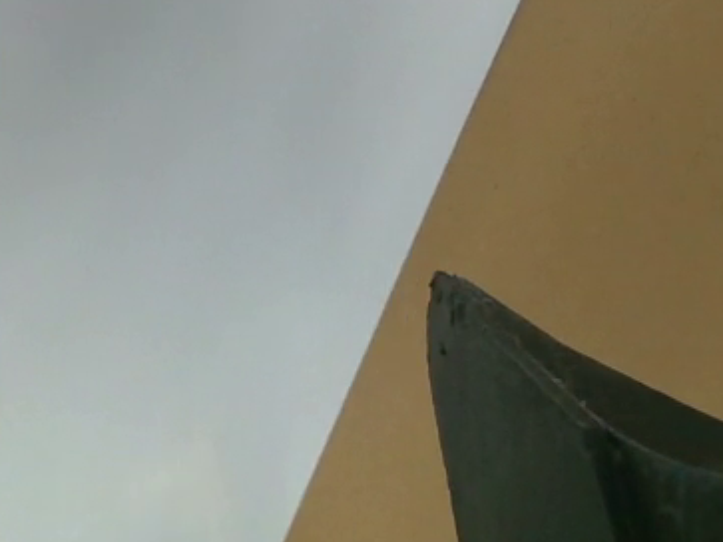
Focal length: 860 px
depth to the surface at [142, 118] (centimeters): 33
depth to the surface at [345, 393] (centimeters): 36
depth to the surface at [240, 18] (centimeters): 33
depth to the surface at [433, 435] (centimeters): 36
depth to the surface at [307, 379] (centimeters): 35
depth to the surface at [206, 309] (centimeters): 35
